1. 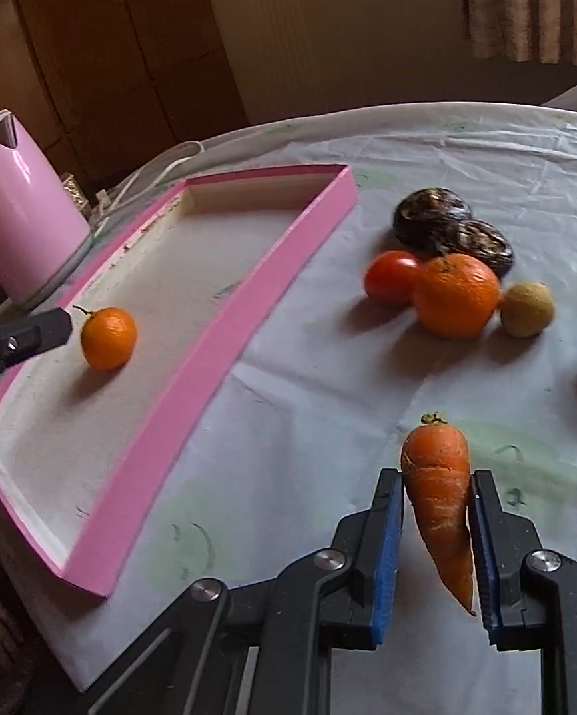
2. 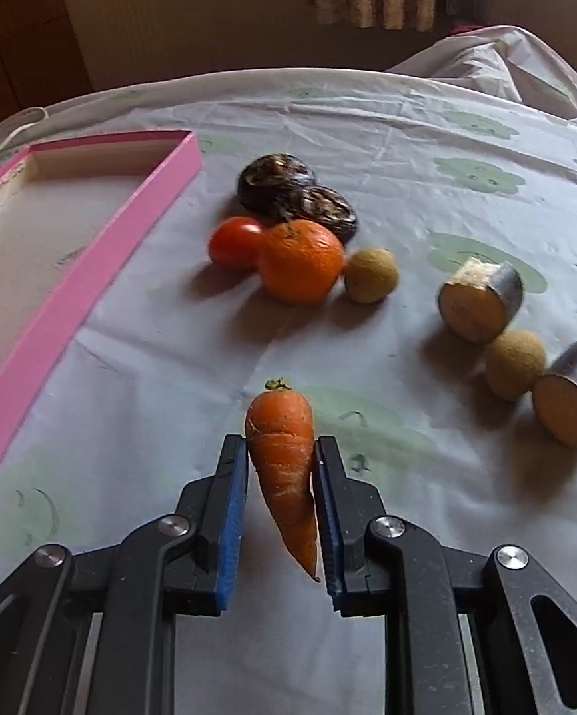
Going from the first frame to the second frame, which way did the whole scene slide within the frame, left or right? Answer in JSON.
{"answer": "left"}
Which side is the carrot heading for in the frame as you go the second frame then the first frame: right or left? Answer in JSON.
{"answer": "right"}
